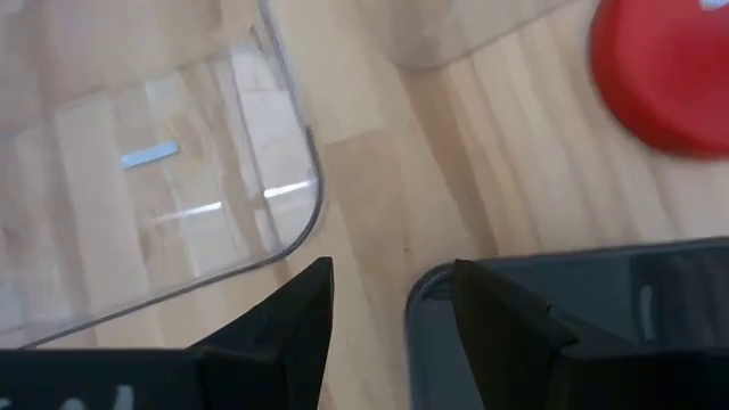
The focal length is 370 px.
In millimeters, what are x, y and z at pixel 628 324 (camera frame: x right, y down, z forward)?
(172, 76, 236)

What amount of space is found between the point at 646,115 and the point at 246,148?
0.264 m

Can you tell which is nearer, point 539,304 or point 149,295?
point 539,304

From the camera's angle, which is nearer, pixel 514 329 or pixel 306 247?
pixel 514 329

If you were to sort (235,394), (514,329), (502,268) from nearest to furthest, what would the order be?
(235,394), (514,329), (502,268)

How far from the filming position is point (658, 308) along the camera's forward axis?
0.237m

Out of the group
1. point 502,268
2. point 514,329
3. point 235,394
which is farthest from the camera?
point 502,268

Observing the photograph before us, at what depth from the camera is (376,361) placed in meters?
0.238

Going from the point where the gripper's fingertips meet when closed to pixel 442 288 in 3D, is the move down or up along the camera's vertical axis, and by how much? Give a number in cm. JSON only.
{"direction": "down", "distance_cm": 3.5}

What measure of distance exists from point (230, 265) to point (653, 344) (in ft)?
0.917

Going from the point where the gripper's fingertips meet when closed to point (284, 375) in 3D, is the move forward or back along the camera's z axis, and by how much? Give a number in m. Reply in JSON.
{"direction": "back", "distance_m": 0.051}

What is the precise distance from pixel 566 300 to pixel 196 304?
243 millimetres

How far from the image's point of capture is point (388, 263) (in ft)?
0.801

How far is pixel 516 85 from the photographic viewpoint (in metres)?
0.256

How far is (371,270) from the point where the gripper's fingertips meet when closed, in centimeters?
13.7

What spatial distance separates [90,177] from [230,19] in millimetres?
148

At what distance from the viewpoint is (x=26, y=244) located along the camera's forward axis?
250 millimetres

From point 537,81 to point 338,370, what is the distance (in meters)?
0.238

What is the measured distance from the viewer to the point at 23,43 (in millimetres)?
265

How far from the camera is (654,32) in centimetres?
23.4

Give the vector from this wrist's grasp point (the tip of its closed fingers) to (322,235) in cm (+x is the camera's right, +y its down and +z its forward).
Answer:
(-3.7, 0.0, 13.8)

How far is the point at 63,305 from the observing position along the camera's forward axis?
0.245m

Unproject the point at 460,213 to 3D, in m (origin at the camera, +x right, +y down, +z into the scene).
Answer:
(0.066, 0.005, 0.247)

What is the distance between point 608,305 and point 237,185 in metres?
0.258

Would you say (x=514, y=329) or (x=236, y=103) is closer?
(x=514, y=329)

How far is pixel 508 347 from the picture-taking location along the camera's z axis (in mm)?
74

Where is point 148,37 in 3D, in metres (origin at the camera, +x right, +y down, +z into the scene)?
(-0.155, -0.123, 0.264)
